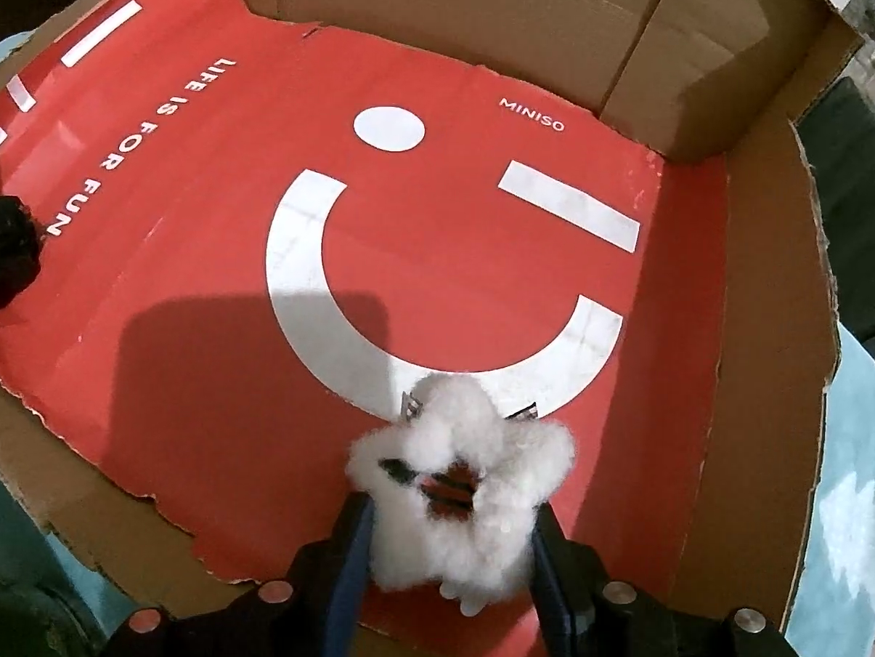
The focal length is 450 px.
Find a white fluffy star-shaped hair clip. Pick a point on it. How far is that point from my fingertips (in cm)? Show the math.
Where the fingertips would meet: at (446, 516), depth ≈ 12.9 cm
White fluffy star-shaped hair clip: at (457, 481), depth ≈ 11.6 cm
Forward = object depth - fingertip depth = 11.6 - 12.9 = -1.3 cm
Right of the fingertips ≈ 0.3 cm
Down from the fingertips ≈ -1.3 cm
Straight-line distance = sqrt(forward^2 + right^2 + down^2) = sqrt((-1.3)^2 + 0.3^2 + (-1.3)^2) = 1.9 cm
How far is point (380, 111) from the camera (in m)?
0.173
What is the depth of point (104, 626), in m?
0.100
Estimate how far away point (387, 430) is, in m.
0.121
